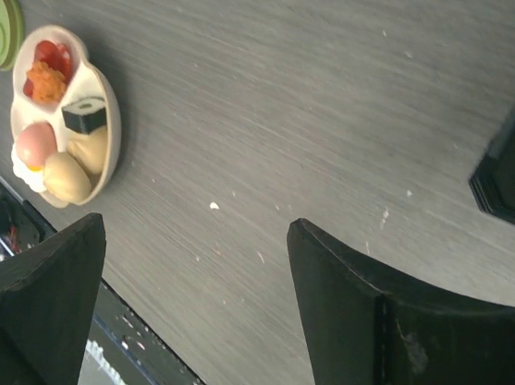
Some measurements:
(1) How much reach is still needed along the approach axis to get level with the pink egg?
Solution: 24.5cm
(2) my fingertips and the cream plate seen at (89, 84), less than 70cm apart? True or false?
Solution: true
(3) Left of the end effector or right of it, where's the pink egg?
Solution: left
